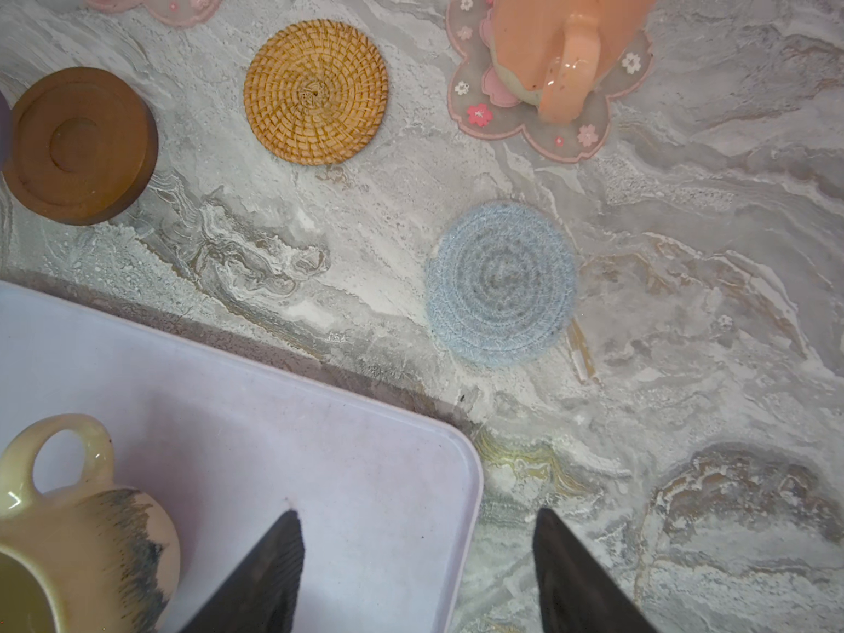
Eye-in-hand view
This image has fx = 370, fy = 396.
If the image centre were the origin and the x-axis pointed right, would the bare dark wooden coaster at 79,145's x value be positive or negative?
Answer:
Negative
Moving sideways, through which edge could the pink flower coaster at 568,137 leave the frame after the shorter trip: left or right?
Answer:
Right
